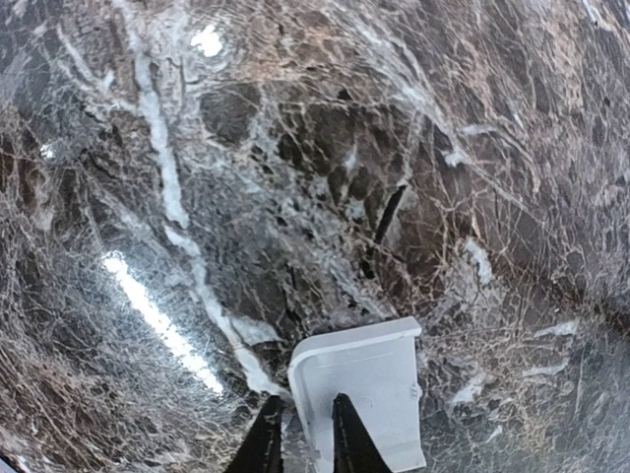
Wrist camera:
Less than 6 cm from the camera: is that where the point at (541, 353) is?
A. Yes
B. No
B
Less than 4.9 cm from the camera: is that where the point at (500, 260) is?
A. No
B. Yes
A
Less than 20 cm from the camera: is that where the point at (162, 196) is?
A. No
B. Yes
B
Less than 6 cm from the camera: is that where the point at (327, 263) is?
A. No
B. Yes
A
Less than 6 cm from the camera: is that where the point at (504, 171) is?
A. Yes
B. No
B
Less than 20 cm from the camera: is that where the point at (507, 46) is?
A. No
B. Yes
B
